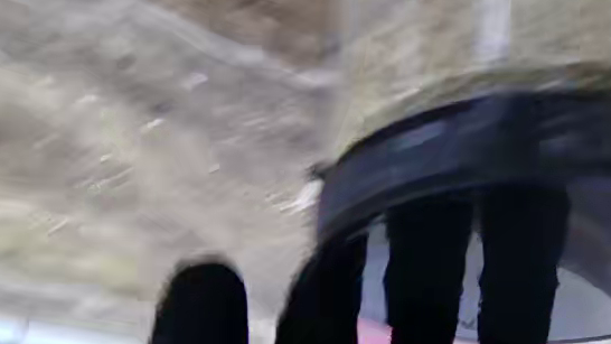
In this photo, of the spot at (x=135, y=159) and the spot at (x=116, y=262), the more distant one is the spot at (x=116, y=262).
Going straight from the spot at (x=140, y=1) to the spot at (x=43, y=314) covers 14.0 inches.
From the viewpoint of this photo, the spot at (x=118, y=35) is 8.4 inches away.
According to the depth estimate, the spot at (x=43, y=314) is 19.2 inches from the camera.
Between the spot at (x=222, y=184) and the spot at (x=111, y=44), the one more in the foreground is the spot at (x=111, y=44).
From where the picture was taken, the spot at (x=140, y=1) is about 7.9 inches away.
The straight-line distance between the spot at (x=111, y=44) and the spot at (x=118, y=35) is 0.2 inches.
